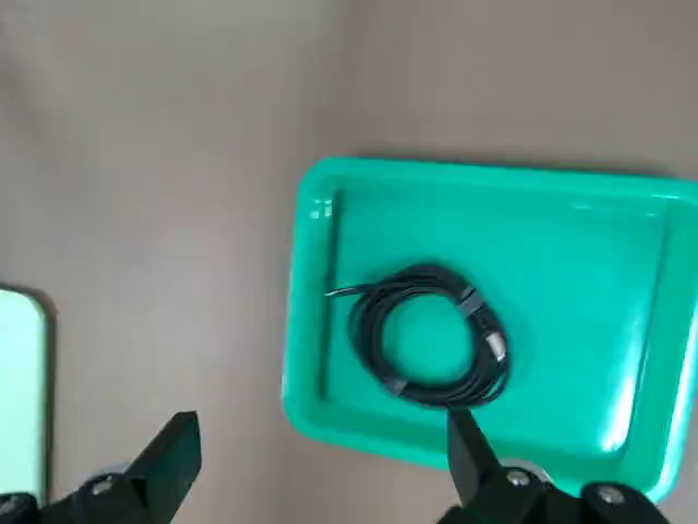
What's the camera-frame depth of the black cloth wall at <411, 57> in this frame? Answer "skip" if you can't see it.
skip
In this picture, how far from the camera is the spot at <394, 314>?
0.400 m
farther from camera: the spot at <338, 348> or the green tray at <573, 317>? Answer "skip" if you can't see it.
the spot at <338, 348>
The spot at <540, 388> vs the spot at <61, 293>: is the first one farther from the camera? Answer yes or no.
no
